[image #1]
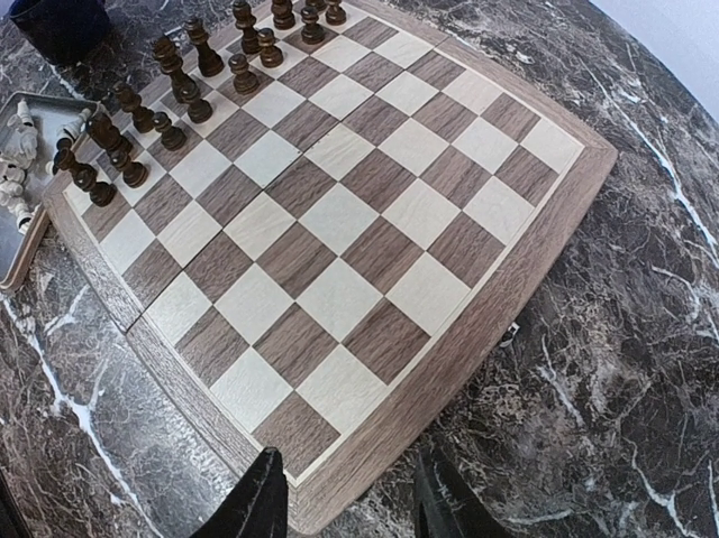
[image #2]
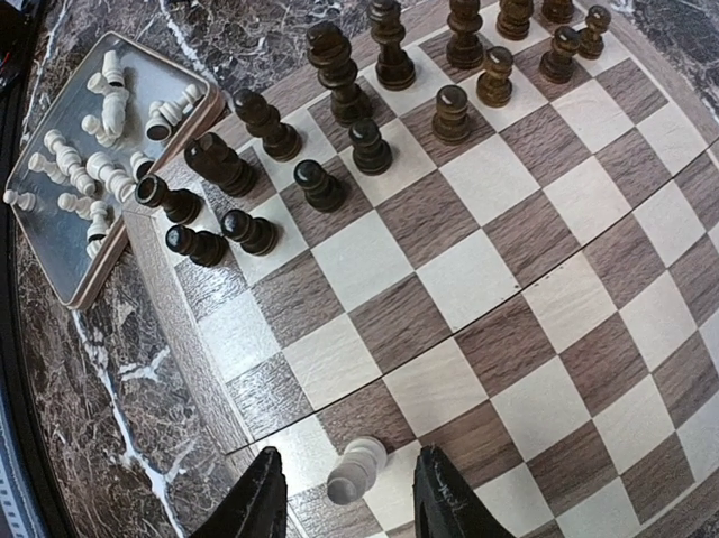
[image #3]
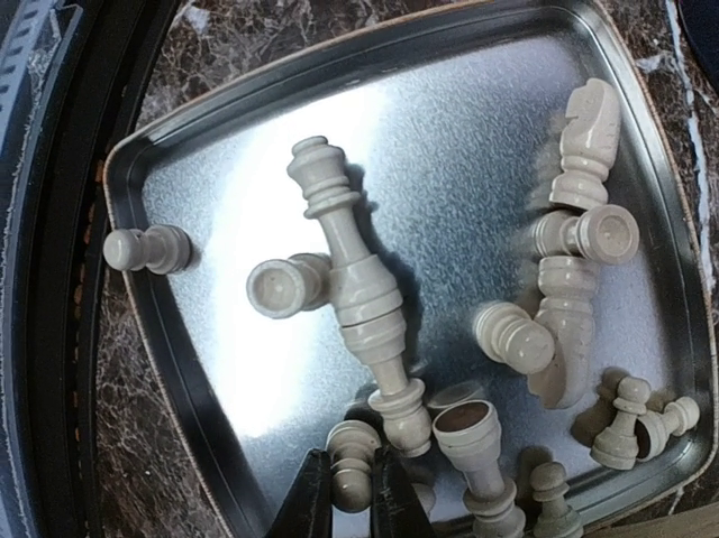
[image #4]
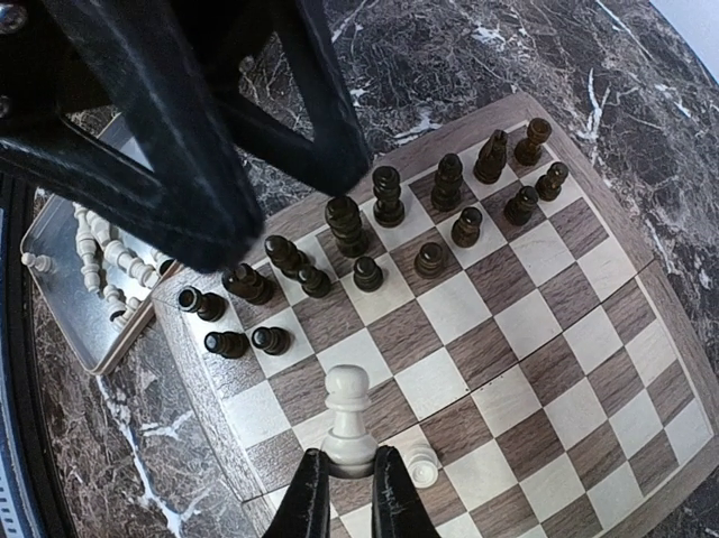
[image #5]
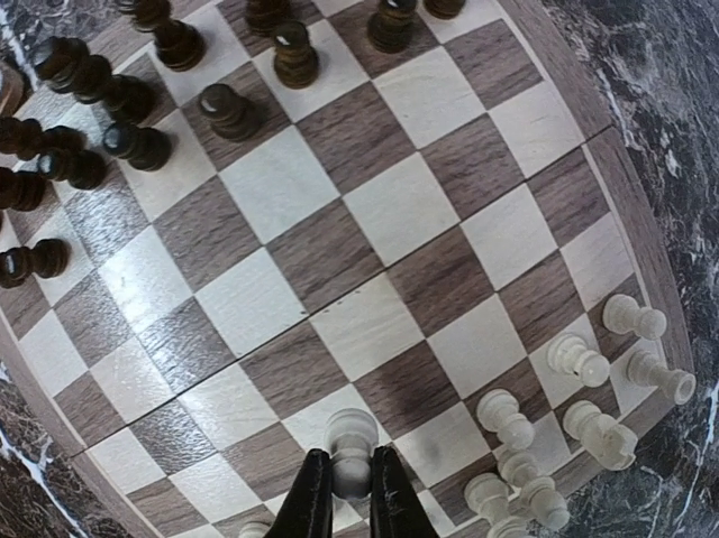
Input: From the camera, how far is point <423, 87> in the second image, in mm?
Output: 156 millimeters
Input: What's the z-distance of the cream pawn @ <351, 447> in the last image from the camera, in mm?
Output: 89 millimeters
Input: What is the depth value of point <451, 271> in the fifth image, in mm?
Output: 130 millimeters
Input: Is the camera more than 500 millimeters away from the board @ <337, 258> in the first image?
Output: Nope
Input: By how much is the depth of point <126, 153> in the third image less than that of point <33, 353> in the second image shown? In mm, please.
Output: 114 millimeters
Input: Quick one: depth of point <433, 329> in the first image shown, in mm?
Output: 177 millimeters
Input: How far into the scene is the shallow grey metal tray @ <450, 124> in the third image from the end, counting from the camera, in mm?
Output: 102 millimeters
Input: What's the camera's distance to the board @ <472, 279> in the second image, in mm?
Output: 139 millimeters
